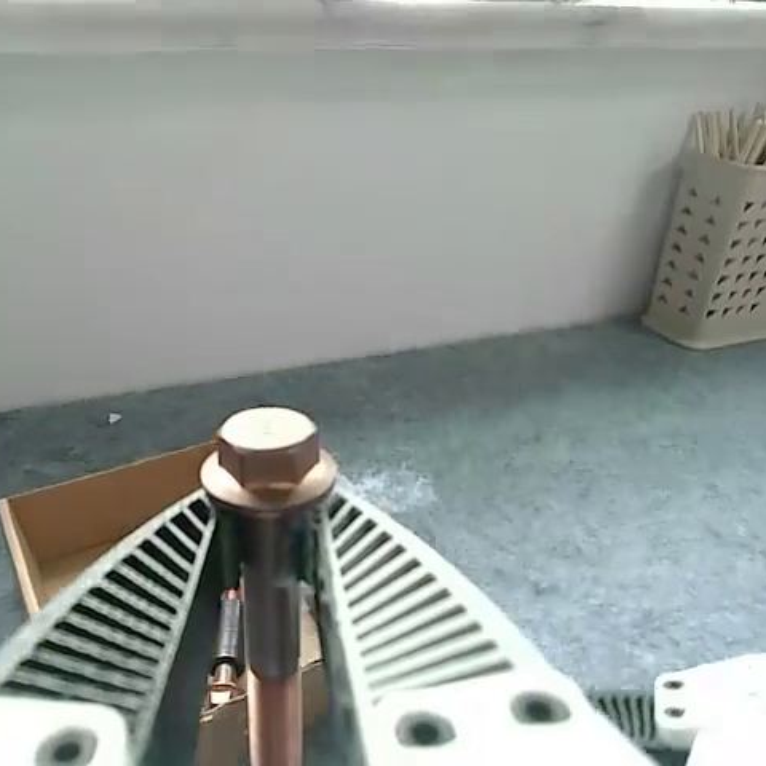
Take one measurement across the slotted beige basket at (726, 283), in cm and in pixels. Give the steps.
Actual size ≈ 15.9 cm
Opposite edges: (716, 346), (754, 167)
Size in pixels = √((754 - 716)² + (346 - 167)²) = 183 px
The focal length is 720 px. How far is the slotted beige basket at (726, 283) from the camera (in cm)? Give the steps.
Depth = focal length · actual size / size in pixels = 720 · 15.9 / 183 = 62.6 cm
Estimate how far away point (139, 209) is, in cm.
47.8
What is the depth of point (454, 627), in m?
0.088
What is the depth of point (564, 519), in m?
0.441
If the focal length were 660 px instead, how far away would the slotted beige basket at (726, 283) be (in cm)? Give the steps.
Depth = focal length · actual size / size in pixels = 660 · 15.9 / 183 = 57.3 cm
